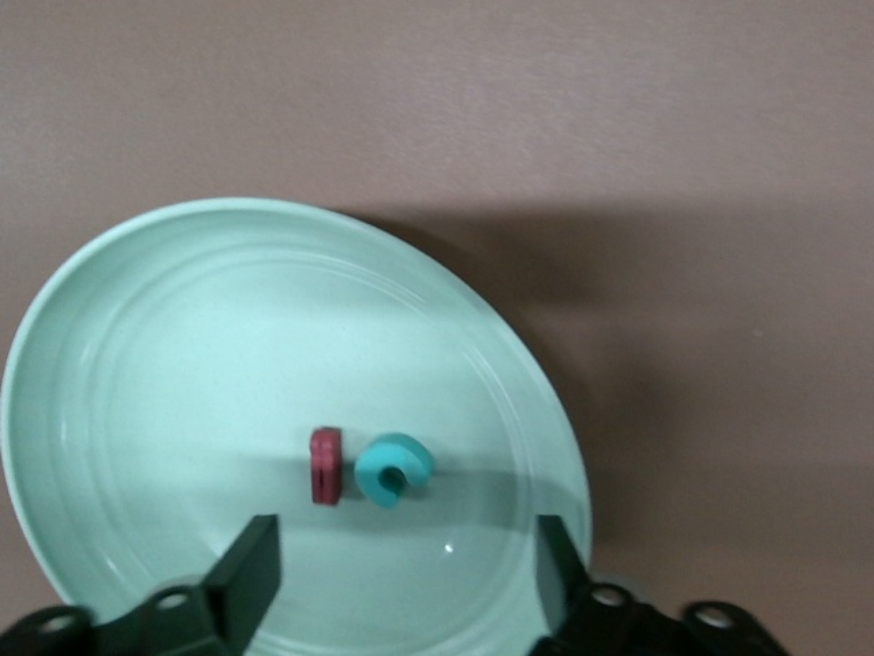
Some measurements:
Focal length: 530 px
Prompt: Estimate the gripper-frame move that brings the fingertips to the green plate at [165, 302]. Reply in plain English.
Response: 3.1 in left, 2.8 in up and 0.5 in forward, relative to the hand.

